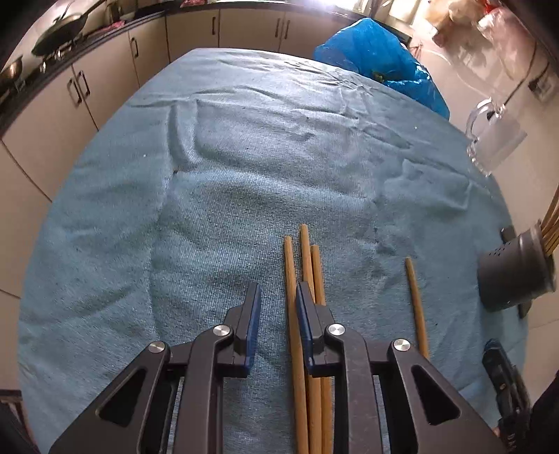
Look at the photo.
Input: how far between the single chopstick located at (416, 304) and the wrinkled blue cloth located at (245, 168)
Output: ~17.7 centimetres
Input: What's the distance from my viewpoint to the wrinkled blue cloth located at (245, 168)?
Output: ~16.7 centimetres
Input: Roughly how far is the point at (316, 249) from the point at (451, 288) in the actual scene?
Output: ~14.7 centimetres
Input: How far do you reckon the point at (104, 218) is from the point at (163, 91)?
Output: ~19.1 centimetres
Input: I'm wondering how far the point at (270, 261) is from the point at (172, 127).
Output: ~16.5 centimetres
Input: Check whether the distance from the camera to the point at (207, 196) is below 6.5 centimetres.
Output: no
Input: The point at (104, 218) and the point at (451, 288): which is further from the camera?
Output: the point at (451, 288)
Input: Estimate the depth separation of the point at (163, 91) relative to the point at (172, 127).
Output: ~2.9 centimetres
